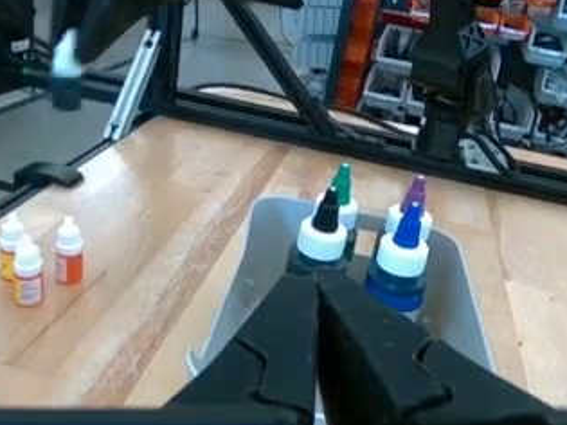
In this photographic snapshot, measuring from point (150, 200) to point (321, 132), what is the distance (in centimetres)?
26.2

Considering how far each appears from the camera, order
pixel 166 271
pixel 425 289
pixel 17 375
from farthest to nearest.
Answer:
pixel 166 271 > pixel 425 289 > pixel 17 375

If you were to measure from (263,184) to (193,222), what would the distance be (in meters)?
0.117

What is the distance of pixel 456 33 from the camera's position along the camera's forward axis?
617 millimetres

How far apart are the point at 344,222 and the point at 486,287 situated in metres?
0.207

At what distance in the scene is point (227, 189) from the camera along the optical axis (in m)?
0.592

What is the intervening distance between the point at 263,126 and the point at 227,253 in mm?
289

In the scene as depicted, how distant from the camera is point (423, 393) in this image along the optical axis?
0.205ft

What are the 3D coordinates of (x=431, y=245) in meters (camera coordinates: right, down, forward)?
(0.094, 0.021, 0.378)

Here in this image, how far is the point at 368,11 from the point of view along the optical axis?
96.84 inches

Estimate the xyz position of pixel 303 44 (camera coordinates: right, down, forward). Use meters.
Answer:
(0.092, -0.809, 2.775)

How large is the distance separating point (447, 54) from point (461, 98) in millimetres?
59

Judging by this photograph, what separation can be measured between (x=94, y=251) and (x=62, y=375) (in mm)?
136

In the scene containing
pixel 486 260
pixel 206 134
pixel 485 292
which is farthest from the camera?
pixel 206 134

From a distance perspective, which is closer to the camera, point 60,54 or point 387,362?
point 387,362

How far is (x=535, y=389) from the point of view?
396mm

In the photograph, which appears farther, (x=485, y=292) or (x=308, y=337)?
(x=485, y=292)

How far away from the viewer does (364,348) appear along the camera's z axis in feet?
0.242

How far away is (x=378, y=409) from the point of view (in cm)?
6.8

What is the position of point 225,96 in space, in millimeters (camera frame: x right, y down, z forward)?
(-83, -167, 827)

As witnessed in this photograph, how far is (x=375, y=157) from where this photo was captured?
714 mm

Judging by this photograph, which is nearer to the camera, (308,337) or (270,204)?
(308,337)

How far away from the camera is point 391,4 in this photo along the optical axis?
7.524ft
